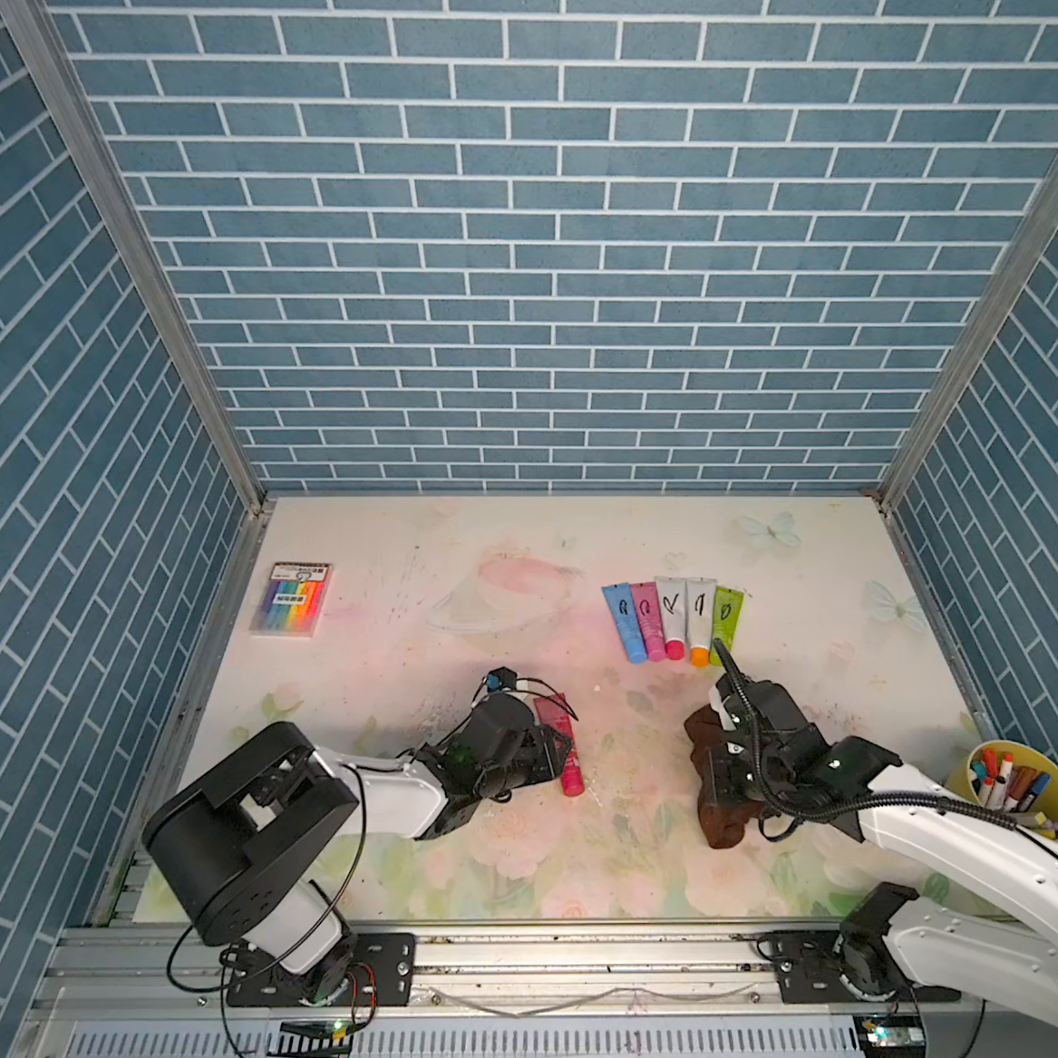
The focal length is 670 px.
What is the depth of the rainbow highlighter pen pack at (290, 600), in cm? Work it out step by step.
Edge pixels: (281, 637), (300, 562)
Actual size ≈ 12.5 cm
Size in pixels = √((300 − 281)² + (637 − 562)²) = 77 px
Distance from the camera = focal length × actual size / size in pixels = 670 × 12.5 / 77 = 108.8 cm
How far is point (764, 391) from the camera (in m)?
1.100
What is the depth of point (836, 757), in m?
0.624
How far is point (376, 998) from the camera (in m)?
0.730
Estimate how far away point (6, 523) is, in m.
0.694
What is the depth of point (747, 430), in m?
1.160
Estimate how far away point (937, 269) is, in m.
0.946
